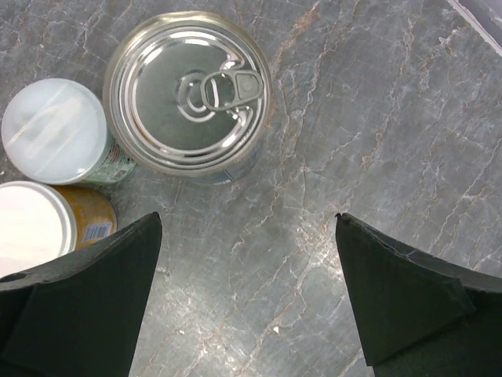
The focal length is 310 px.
**Question:** Which is horizontally closer to the image's right edge, the white-lidded can at (x=58, y=140) or the wide can at (x=187, y=90)?
1. the white-lidded can
2. the wide can
**Answer:** 2.

**Question:** Would it be false to say the white-lidded can at (x=58, y=140) is to the left of the wide can at (x=187, y=90) from the camera's view?
1. no
2. yes
**Answer:** 1.

